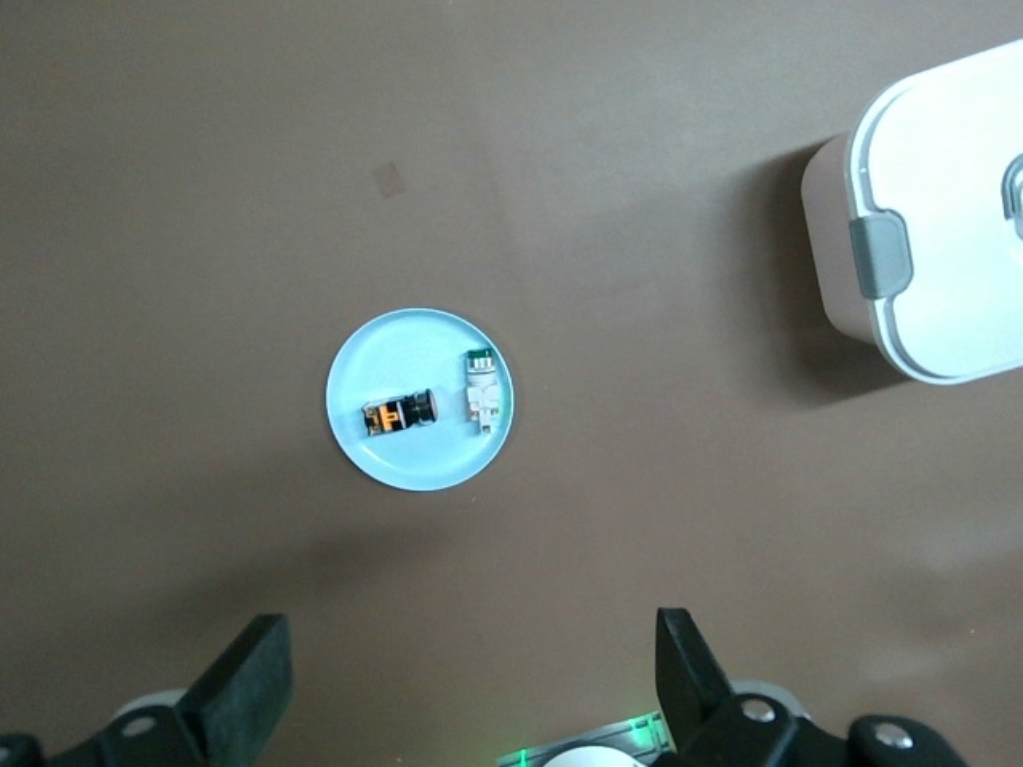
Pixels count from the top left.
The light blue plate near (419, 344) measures 19 cm across.
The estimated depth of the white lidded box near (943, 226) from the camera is 46 cm.
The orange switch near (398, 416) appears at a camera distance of 61 cm.
